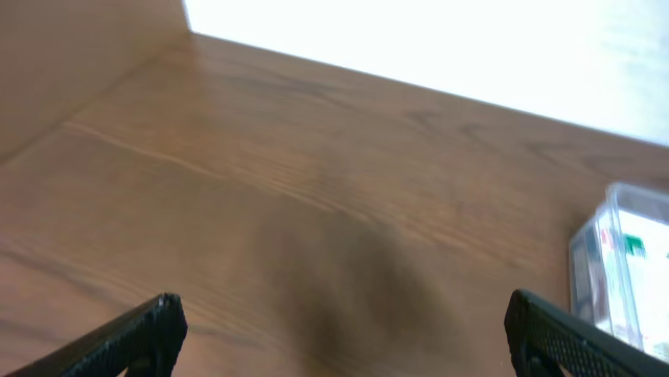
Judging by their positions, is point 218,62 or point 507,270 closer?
point 507,270

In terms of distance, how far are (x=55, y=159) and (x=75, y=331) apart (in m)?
0.269

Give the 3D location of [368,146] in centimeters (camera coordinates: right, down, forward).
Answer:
(4.9, -6.8, 53.3)

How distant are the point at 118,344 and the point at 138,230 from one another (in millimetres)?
393

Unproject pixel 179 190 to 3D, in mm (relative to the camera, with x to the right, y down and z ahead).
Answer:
(-212, 1, 453)

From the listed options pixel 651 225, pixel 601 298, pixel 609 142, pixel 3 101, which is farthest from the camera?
pixel 609 142

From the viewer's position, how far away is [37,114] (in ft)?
1.635

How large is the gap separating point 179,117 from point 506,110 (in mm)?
573

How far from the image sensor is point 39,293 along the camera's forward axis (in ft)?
1.159

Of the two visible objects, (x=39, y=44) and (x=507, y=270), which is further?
(x=39, y=44)

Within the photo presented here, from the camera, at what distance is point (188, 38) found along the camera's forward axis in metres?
0.716

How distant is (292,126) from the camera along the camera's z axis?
1.809 feet

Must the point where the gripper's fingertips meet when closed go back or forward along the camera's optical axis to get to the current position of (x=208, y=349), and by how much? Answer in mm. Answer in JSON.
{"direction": "forward", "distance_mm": 235}

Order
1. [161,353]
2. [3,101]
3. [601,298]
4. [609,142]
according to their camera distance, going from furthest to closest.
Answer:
[609,142] → [3,101] → [601,298] → [161,353]

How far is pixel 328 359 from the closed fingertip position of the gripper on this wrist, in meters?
0.272

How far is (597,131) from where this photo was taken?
0.601 metres

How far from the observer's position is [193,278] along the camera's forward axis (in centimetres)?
37.5

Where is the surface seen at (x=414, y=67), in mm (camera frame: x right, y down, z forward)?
(146, -231, 643)

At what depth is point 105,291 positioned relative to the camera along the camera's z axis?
0.359 meters

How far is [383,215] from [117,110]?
0.461m

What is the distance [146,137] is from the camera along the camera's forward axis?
0.513 meters

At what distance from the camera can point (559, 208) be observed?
1.564ft

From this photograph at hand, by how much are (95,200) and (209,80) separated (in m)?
0.296

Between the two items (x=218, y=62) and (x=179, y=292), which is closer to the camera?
(x=179, y=292)

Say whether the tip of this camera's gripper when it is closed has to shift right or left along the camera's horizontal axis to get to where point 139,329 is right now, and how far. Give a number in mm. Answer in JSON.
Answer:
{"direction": "left", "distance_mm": 43}

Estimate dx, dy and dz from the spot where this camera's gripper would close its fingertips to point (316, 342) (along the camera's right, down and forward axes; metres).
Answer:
(-0.020, 0.121, 0.246)

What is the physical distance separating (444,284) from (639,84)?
0.477m
